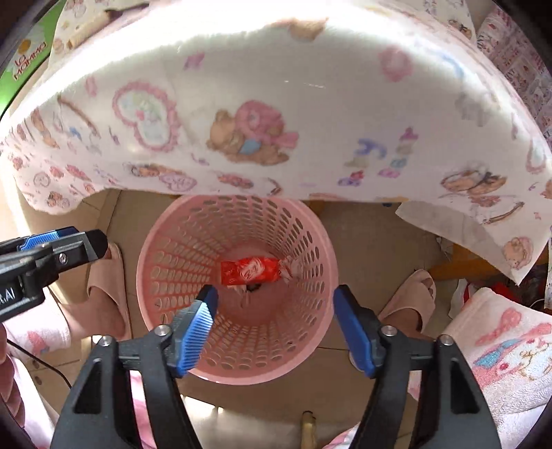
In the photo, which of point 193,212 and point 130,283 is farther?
point 130,283

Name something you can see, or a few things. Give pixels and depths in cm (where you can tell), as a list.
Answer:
- red wrapper (248, 270): 41.3 cm
- thin black cable (51, 367)
- pink basket (155, 276): 24.8 cm

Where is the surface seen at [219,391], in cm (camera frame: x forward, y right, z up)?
(36.8, -12.8, -36.0)

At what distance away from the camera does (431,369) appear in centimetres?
5.4

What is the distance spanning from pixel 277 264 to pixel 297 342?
0.201 metres

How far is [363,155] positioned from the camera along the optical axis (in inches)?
2.56

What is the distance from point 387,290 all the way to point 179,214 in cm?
43.9

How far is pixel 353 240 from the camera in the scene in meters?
0.446

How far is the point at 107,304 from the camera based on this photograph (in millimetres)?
355

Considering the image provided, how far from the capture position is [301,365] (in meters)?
0.383

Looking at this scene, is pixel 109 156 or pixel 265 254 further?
pixel 265 254

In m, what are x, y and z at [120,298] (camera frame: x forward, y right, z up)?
(0.396, -0.378, -0.159)

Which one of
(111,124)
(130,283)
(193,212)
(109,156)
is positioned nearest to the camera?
(111,124)

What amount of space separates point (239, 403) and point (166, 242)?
392 millimetres

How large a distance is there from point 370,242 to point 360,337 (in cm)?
41.3

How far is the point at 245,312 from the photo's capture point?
16.18 inches

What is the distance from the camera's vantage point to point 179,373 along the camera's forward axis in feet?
0.189

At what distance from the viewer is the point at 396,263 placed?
1.419 feet
